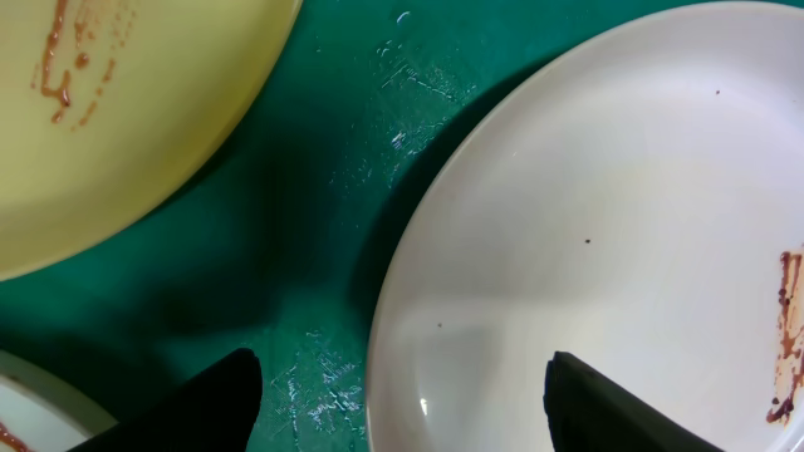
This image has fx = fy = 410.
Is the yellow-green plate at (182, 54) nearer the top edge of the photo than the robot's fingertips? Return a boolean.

true

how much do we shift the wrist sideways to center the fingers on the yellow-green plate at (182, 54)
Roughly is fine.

left 5 cm

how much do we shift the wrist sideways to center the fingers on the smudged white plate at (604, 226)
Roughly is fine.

right 6 cm

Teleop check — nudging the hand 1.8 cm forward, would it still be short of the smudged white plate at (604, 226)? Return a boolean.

true

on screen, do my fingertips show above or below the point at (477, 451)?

above

